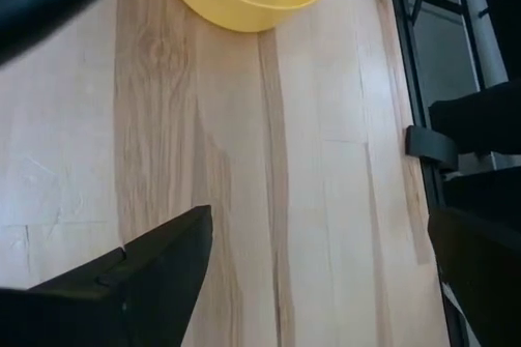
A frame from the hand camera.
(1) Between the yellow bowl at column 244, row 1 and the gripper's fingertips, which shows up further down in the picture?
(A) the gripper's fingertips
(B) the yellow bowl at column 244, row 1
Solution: A
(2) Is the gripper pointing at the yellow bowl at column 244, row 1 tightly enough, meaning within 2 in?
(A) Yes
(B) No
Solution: B
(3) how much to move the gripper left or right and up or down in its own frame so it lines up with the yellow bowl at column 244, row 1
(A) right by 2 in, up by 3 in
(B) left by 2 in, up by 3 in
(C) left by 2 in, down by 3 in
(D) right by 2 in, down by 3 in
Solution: B
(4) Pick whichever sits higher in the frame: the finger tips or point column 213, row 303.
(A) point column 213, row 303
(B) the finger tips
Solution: B
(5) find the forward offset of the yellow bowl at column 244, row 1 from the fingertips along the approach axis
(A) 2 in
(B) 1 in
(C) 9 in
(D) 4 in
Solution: D
